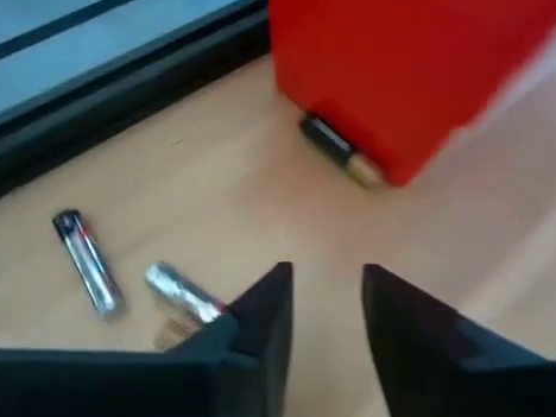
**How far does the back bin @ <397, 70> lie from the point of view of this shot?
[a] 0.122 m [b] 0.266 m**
[a]

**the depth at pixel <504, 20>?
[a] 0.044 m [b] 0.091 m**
[b]

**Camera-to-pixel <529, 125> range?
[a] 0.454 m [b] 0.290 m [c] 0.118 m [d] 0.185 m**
[d]

